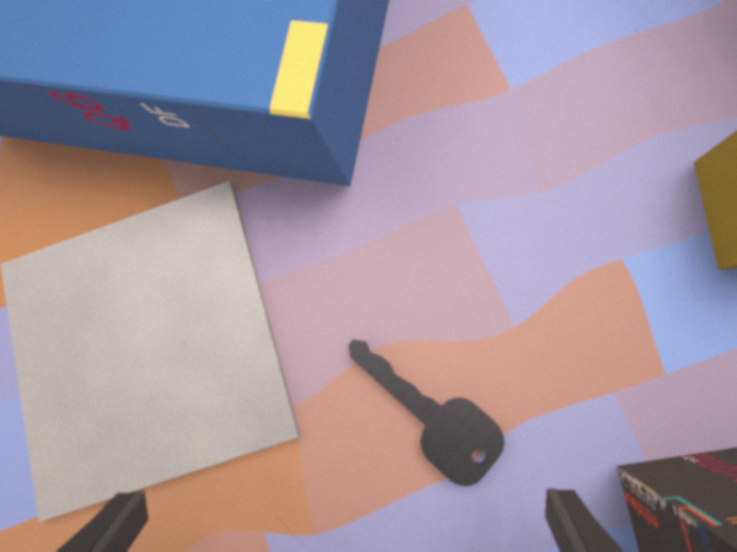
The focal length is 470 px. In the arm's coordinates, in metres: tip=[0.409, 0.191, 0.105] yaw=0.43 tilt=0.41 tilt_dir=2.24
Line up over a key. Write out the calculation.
Key: pixel (442, 423)
Going straight down, the gripper lands at: (373, 458)
Error right in the picture ≈ 0.020 m
Error up in the picture ≈ 0.011 m
Picture right, in the arm's axes = (cos(yaw), sin(yaw)) = (cos(0.43), sin(0.43)) = (0.909, 0.417)
Picture up, in the arm's axes = (-sin(yaw), cos(yaw)) = (-0.417, 0.909)
Move = error right × picture right + error up × picture up = 0.020 × (0.909, 0.417) + 0.011 × (-0.417, 0.909) = (0.014, 0.018) m
Goal = tip + move = (0.409, 0.191) + (0.014, 0.018) = (0.423, 0.209) m
Distance to move = √(0.014² + 0.018²) = 0.023 m
Lined up before the move (within 0.02 m)? 0.023 ≥ 0.02, so no
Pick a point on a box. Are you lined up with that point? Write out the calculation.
Box: pixel (192, 60)
Going straight down, the gripper lands at: (373, 458)
Error right in the picture ≈ -0.035 m
Error up in the picture ≈ 0.097 m
Picture right, in the arm's axes = (cos(yaw), sin(yaw)) = (cos(0.43), sin(0.43)) = (0.909, 0.417)
Picture up, in the arm's axes = (-sin(yaw), cos(yaw)) = (-0.417, 0.909)
Move = error right × picture right + error up × picture up = -0.035 × (0.909, 0.417) + 0.097 × (-0.417, 0.909) = (-0.072, 0.074) m
Goal = tip + move = (0.409, 0.191) + (-0.072, 0.074) = (0.337, 0.265) m
Distance to move = √((-0.072)² + 0.074²) = 0.103 m
Lined up (within 0.02 m)? 0.103 ≥ 0.02, so no
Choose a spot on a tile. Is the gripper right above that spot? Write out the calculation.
Tile: pixel (144, 352)
Going straight down, the gripper lands at: (373, 458)
Error right in the picture ≈ -0.070 m
Error up in the picture ≈ 0.030 m
Picture right, in the arm's axes = (cos(yaw), sin(yaw)) = (cos(0.43), sin(0.43)) = (0.909, 0.417)
Picture up, in the arm's axes = (-sin(yaw), cos(yaw)) = (-0.417, 0.909)
Move = error right × picture right + error up × picture up = -0.070 × (0.909, 0.417) + 0.030 × (-0.417, 0.909) = (-0.076, -0.002) m
Goal = tip + move = (0.409, 0.191) + (-0.076, -0.002) = (0.333, 0.189) m
Distance to move = √((-0.076)² + (-0.002)²) = 0.076 m
Lined up (within 0.02 m)? 0.076 ≥ 0.02, so no
